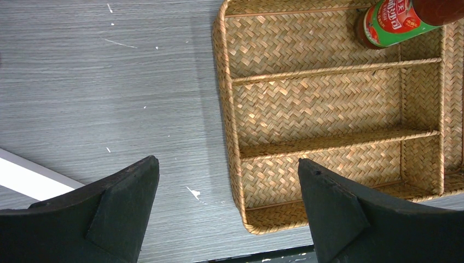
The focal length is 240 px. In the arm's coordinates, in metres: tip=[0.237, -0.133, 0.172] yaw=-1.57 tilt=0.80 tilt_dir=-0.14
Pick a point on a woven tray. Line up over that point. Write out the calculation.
Woven tray: pixel (337, 103)
Going straight down, the gripper lands at: (212, 137)
Gap right in the picture ≈ 0.169 m
Gap up in the picture ≈ 0.044 m
Picture right, in the arm's axes = (cos(yaw), sin(yaw)) = (cos(-1.57), sin(-1.57)) = (0.001, -1.000)
Picture up, in the arm's axes = (-sin(yaw), cos(yaw)) = (1.000, 0.001)
Move = gap right × picture right + gap up × picture up = 0.169 × (0.001, -1.000) + 0.044 × (1.000, 0.001) = (0.044, -0.169) m
Goal = tip + move = (0.237, -0.133) + (0.044, -0.169) = (0.281, -0.302) m
Distance to move = √(0.044² + (-0.169)²) = 0.175 m
Lined up already (within 0.02 m)? 0.175 ≥ 0.02, so no
